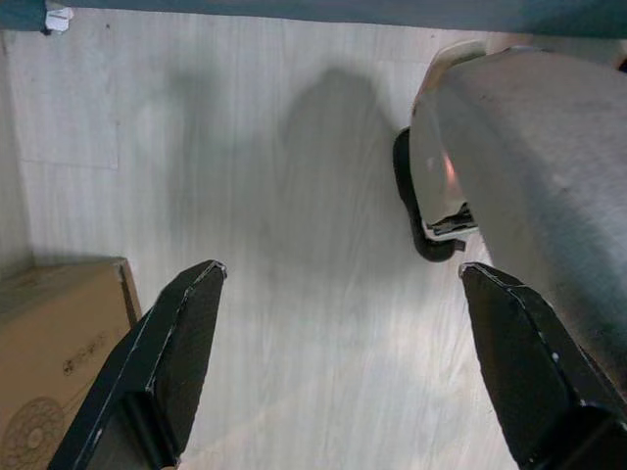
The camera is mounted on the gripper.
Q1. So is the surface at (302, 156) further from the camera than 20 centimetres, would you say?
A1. yes

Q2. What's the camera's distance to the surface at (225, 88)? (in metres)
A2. 0.563

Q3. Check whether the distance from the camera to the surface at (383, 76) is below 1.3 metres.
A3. yes

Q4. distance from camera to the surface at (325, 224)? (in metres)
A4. 0.592

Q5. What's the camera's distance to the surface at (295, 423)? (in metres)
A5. 0.673

